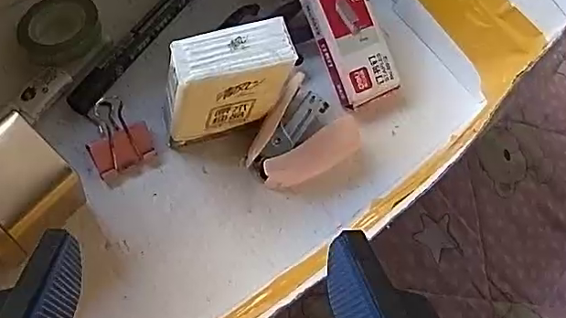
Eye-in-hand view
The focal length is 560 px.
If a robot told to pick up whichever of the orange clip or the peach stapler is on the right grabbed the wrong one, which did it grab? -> The orange clip
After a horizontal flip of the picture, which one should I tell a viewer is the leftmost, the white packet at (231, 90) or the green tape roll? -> The white packet
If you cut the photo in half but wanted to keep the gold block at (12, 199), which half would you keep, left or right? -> Left
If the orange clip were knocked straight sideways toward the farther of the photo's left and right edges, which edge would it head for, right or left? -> Right
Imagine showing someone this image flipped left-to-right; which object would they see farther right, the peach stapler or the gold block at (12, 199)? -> The gold block
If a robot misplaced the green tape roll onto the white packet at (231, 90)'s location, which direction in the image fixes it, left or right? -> Left
